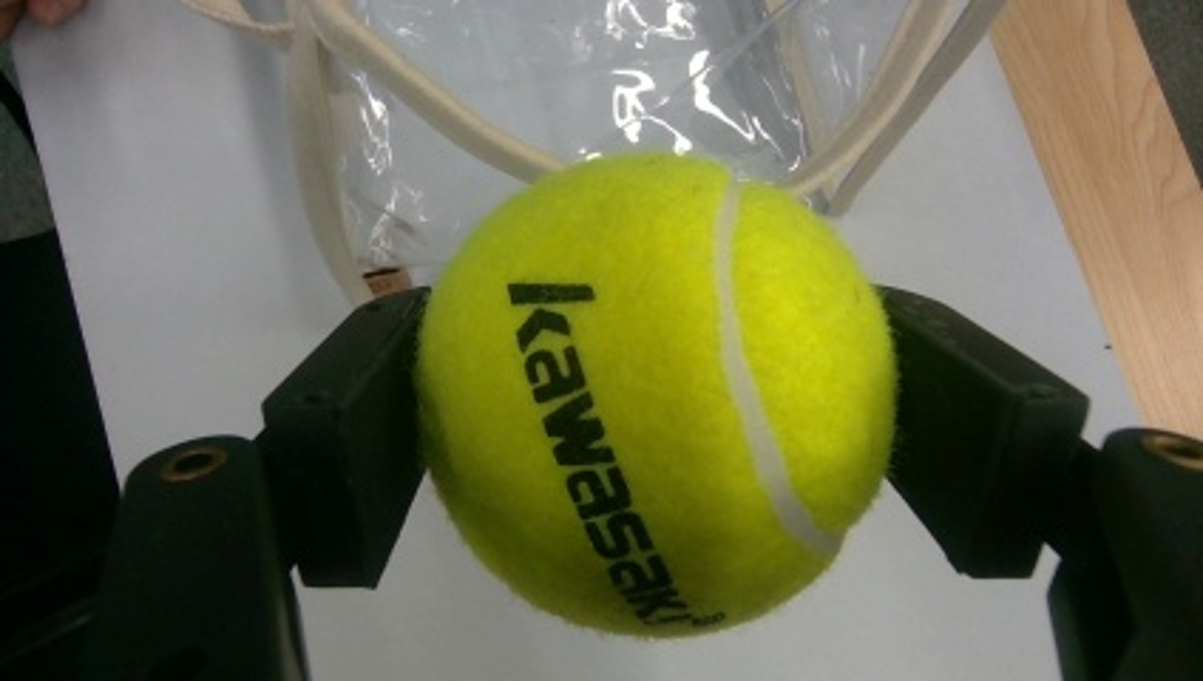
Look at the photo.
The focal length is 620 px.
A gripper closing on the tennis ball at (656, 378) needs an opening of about 62 mm.
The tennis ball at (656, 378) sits 68 mm from the camera.
